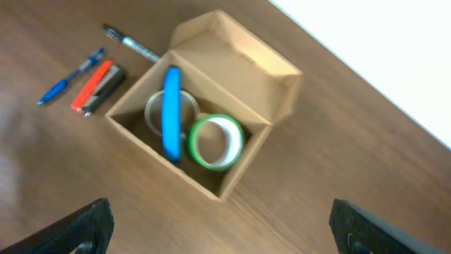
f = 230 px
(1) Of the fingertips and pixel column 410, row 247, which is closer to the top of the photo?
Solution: the fingertips
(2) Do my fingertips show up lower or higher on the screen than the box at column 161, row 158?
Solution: lower
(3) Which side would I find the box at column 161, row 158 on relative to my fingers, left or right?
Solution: left
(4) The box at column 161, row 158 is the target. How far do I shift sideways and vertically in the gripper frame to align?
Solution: 8.3 cm left and 9.4 cm down
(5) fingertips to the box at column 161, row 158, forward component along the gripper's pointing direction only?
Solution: 18.6 cm
